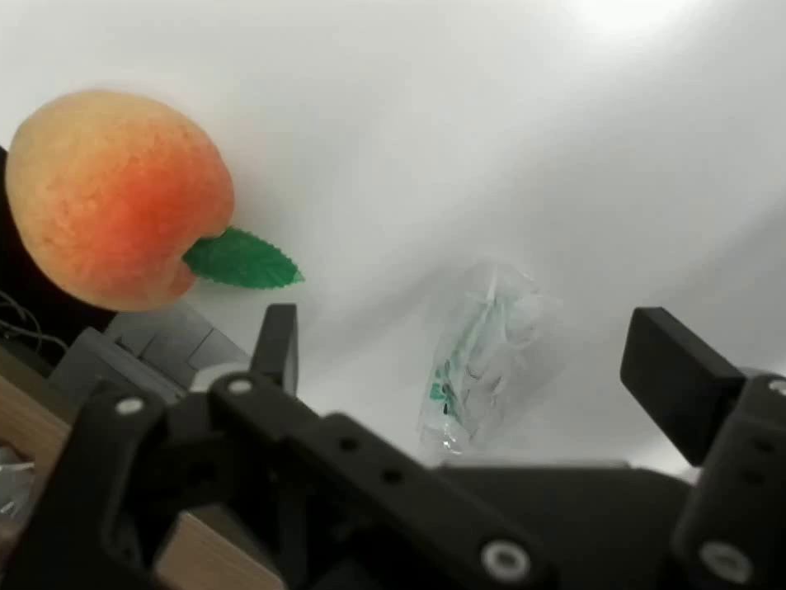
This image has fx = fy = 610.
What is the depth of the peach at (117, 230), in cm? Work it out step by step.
True size ≈ 8.3 cm
Opposite edges: (48, 278), (223, 159)
Size in the image = √((223 - 48)² + (278 - 159)²) = 212 px
Distance = focal length × true size / size in the image = 610 × 8.3 / 212 = 23.9 cm
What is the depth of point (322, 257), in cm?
27.0
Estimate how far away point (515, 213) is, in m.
0.25
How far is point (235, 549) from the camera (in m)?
0.43
